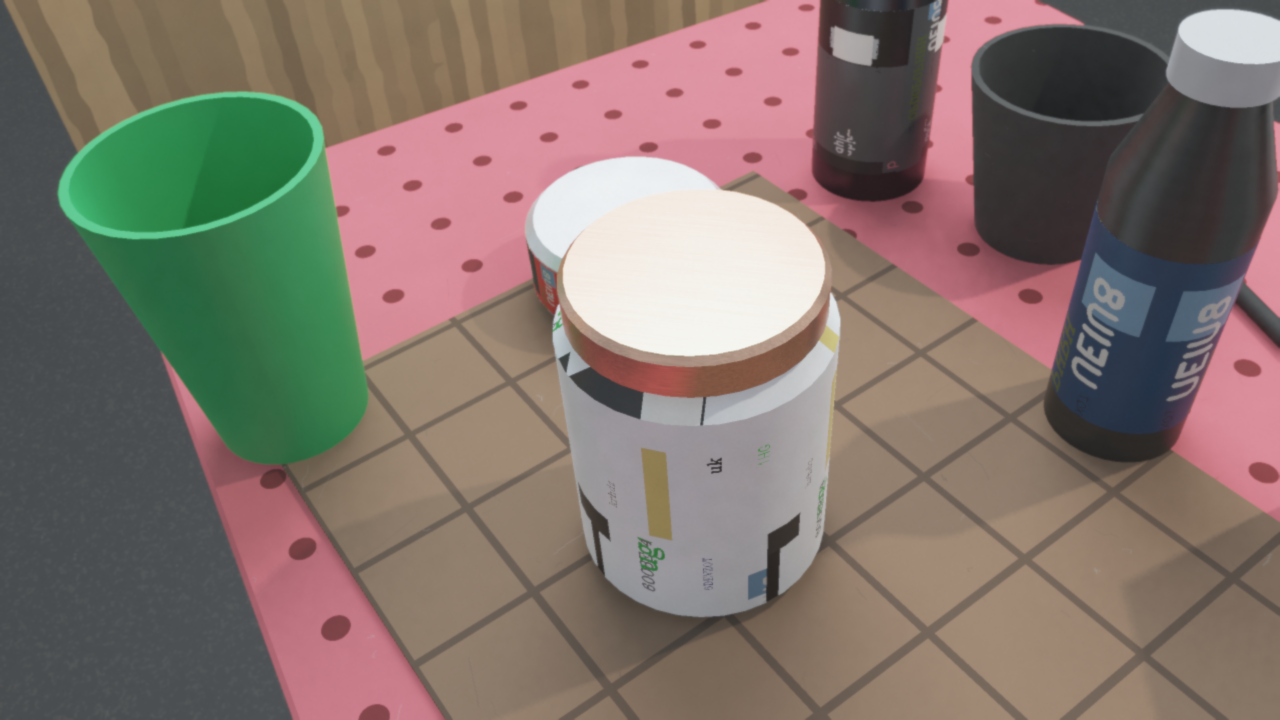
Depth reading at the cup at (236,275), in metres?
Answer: Approx. 0.338 metres.
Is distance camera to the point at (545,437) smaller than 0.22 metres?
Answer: Nope.
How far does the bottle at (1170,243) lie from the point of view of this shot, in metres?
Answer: Approx. 0.321 metres.
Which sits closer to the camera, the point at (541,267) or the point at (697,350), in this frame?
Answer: The point at (697,350).
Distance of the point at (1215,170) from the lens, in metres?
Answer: Approx. 0.307 metres.
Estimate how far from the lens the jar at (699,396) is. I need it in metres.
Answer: Approx. 0.280 metres.
